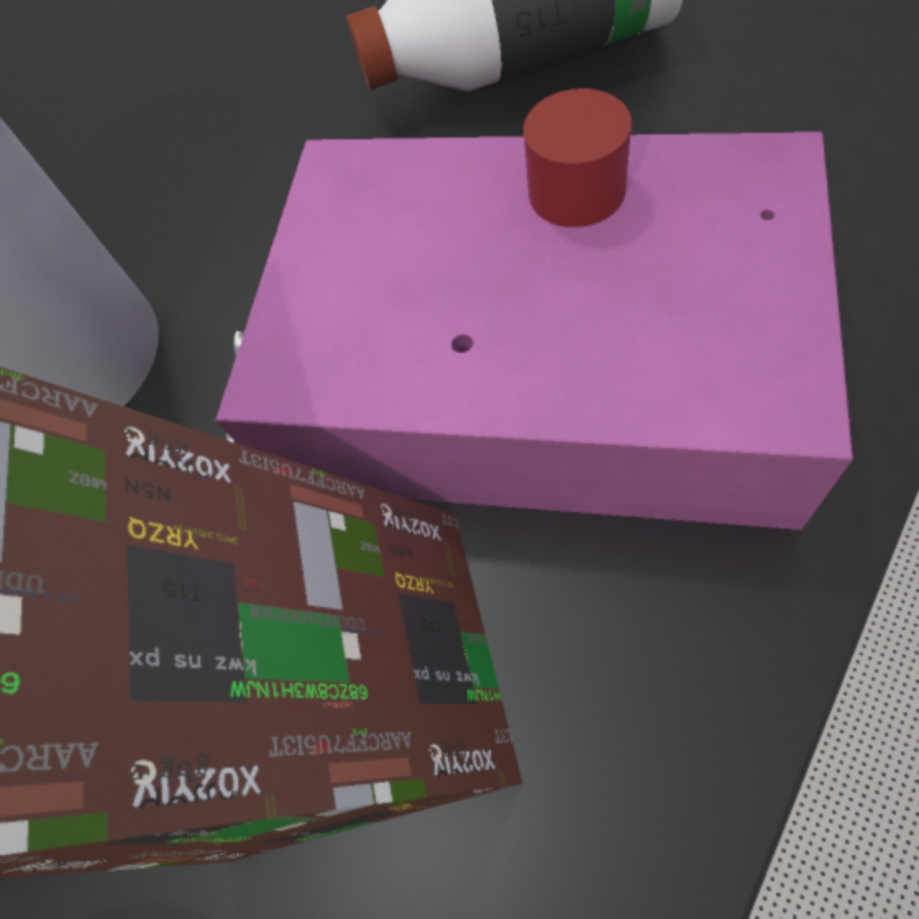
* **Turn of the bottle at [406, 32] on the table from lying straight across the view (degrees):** 17°
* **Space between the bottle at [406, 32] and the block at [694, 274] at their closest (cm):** 6 cm
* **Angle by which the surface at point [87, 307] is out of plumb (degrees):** 0°
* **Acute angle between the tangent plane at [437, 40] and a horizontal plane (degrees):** 72°
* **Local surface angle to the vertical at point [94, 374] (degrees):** 0°
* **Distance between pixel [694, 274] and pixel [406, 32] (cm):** 18 cm
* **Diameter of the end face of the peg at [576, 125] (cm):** 3 cm
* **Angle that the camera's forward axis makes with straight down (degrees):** 28°
